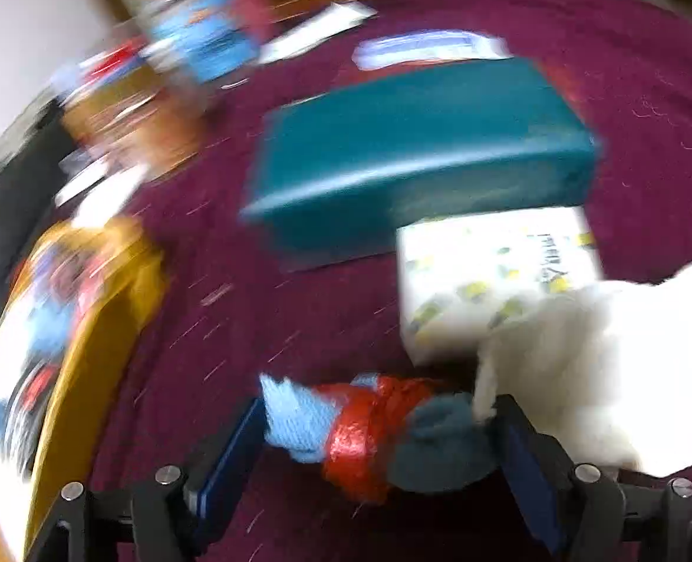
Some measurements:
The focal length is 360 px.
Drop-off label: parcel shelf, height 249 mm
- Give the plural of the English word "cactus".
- Cacti or cactuses
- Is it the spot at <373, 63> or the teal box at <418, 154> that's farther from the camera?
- The spot at <373, 63>
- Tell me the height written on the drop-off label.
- The label gives a height of 249 mm.
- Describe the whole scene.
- A dark two-jawed gripper reaches over a deep purple cloth towards a soft blue and red bundle. Nearby are a teal box, a white box with yellow and green markings and a crumpled white item. A yellow-edged container stands on the left, and blurry jars and packets fill the background.
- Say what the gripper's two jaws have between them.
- Between the jaws is a light blue, cloth-like bundle with a shiny red band around its middle.
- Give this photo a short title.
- Gripper Over a Cluttered Purple Cloth
